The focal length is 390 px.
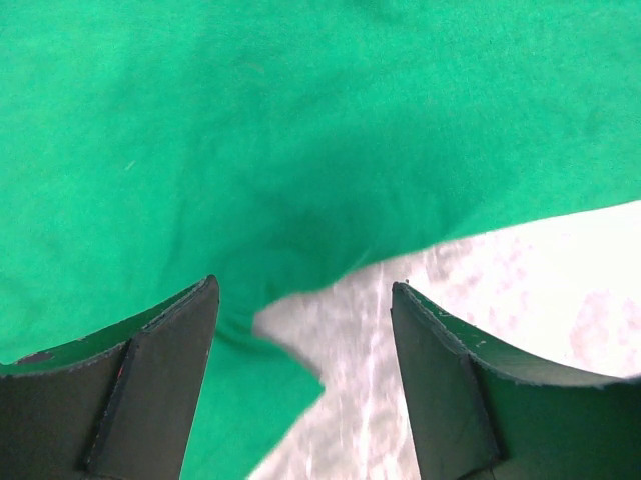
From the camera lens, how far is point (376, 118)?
21.9 cm

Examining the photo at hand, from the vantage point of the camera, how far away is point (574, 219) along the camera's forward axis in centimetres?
27.7

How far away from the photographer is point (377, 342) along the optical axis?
24.1cm

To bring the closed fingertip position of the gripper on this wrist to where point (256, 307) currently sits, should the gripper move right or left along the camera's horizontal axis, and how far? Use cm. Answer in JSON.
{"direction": "left", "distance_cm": 2.8}

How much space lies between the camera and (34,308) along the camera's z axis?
181mm

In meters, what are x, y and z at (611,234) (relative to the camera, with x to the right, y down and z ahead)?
(0.219, -0.006, 0.290)

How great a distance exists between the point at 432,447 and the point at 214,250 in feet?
0.465

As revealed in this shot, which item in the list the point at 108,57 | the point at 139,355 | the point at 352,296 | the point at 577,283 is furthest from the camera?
the point at 577,283

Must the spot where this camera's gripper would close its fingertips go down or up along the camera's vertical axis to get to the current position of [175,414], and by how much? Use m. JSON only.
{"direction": "down", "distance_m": 0.030}

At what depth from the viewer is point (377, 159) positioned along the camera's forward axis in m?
0.222

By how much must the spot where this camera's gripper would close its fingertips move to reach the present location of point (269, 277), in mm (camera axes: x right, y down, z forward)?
(-21, 1, 64)

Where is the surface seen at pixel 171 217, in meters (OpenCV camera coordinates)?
(-0.073, -0.012, 0.194)

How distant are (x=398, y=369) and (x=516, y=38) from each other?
0.718ft

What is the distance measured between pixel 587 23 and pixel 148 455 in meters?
0.332

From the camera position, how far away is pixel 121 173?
18.5 cm

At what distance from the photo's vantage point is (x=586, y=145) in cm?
26.8

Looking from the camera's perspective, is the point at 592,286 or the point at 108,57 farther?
the point at 592,286

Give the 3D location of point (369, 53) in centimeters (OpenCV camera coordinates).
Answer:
(2.7, -10.3, 21.3)

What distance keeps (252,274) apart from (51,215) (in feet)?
0.321

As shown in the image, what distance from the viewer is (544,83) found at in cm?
25.0

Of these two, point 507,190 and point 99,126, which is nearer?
point 99,126

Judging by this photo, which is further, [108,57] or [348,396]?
[348,396]

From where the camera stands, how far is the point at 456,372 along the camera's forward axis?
3.16 inches

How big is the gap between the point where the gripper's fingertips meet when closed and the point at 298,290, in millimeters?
72

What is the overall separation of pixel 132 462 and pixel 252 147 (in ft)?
0.498

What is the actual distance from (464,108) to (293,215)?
0.123 meters

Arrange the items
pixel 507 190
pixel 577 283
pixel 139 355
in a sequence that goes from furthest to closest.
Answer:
1. pixel 577 283
2. pixel 507 190
3. pixel 139 355
